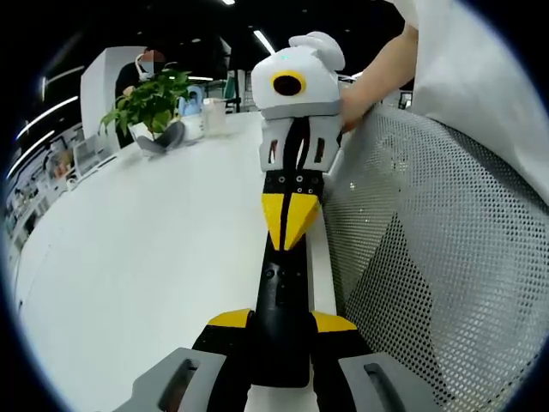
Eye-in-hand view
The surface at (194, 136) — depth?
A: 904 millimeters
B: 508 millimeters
B: 508 millimeters
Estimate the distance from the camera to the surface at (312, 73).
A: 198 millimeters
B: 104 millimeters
B: 104 millimeters
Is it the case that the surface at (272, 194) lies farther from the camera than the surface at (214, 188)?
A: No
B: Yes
A: No
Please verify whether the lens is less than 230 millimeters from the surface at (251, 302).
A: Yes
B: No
A: Yes
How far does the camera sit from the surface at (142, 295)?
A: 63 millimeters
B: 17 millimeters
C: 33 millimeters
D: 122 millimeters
D: 122 millimeters
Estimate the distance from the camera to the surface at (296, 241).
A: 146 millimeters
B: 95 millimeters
A: 146 millimeters
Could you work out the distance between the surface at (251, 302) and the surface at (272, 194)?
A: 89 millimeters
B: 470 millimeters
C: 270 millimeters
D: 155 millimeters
A: 89 millimeters
